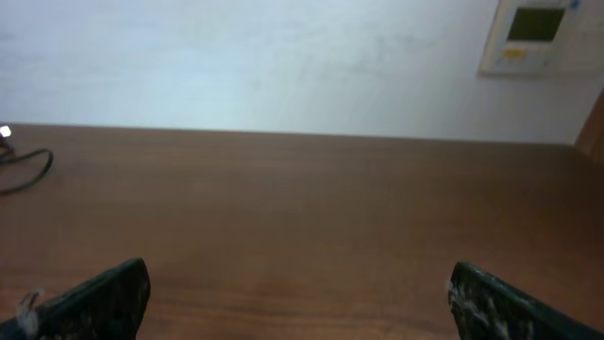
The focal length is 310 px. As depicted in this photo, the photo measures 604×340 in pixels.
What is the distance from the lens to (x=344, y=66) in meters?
0.57

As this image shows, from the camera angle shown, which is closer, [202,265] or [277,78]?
[202,265]

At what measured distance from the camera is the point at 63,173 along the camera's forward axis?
1.567 feet

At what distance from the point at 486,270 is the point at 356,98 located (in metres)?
0.38

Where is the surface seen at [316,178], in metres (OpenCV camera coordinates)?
(0.028, 0.016, 0.489)

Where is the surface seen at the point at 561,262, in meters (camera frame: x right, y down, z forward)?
(0.303, 0.108, 0.351)

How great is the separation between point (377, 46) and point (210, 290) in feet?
1.58

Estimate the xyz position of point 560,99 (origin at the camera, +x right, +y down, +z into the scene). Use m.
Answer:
(0.510, -0.135, 0.593)

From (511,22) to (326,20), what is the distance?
1.035 feet

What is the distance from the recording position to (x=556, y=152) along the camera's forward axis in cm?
60.5

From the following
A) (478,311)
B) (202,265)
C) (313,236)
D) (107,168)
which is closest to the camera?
(478,311)

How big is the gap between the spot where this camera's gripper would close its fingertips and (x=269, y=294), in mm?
225

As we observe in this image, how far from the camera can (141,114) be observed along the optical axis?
0.62 m

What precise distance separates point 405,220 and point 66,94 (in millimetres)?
675

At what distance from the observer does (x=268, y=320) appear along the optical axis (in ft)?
0.90

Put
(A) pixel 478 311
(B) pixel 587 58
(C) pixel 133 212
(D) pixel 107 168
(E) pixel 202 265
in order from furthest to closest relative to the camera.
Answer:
(B) pixel 587 58
(D) pixel 107 168
(C) pixel 133 212
(E) pixel 202 265
(A) pixel 478 311

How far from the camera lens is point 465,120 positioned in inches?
24.34

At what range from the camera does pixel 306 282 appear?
12.31 inches

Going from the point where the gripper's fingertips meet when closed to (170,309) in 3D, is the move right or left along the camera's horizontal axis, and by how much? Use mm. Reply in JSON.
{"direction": "left", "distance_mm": 119}

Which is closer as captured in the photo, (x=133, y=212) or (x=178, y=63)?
(x=133, y=212)

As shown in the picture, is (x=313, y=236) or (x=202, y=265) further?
(x=313, y=236)

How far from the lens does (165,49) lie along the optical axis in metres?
0.56

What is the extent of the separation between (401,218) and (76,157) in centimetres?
54.0

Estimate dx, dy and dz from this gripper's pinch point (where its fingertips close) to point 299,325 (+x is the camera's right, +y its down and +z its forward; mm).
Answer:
(0, 105, 177)

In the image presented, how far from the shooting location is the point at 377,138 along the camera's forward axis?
63.4 cm

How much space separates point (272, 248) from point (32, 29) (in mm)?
601

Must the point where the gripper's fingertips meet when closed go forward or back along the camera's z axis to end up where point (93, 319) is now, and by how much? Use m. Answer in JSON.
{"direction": "back", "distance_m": 0.024}
